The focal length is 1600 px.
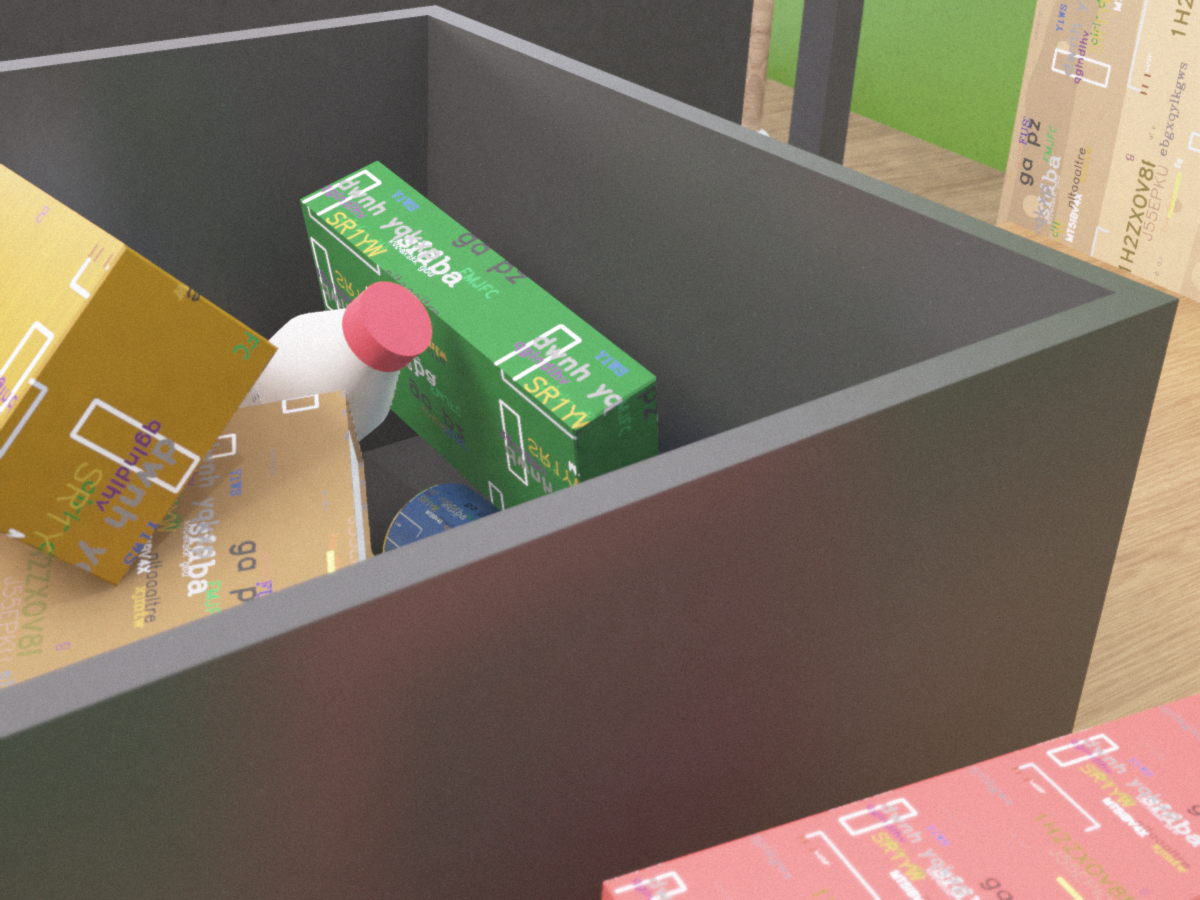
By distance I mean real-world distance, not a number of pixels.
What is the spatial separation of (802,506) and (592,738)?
7.8 centimetres

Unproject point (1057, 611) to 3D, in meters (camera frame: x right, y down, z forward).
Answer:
(0.147, 0.052, 0.515)

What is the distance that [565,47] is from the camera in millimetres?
1281

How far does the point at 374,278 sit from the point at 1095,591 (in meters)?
0.297

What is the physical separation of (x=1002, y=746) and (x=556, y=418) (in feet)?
0.614

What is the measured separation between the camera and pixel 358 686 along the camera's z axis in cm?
32.7

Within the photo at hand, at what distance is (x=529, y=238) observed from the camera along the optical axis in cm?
71.5

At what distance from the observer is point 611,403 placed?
1.849ft

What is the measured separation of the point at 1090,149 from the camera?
1098mm

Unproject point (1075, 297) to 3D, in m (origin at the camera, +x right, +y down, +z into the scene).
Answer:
(0.147, -0.047, 0.494)

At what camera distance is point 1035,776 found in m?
0.374

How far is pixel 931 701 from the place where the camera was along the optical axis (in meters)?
0.486

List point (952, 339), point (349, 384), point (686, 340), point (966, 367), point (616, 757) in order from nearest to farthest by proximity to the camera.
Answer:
point (616, 757), point (966, 367), point (952, 339), point (349, 384), point (686, 340)

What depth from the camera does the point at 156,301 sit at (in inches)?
18.35

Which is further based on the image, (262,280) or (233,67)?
(262,280)

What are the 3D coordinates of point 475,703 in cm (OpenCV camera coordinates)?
(-2.7, 5.6, 35.3)

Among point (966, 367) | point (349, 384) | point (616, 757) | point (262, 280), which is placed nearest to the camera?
point (616, 757)

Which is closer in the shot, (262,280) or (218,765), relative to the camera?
(218,765)

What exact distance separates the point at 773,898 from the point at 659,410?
14.06 inches

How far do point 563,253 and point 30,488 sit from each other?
0.968ft

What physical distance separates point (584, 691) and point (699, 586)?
0.126 feet

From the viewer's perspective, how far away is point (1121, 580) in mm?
751
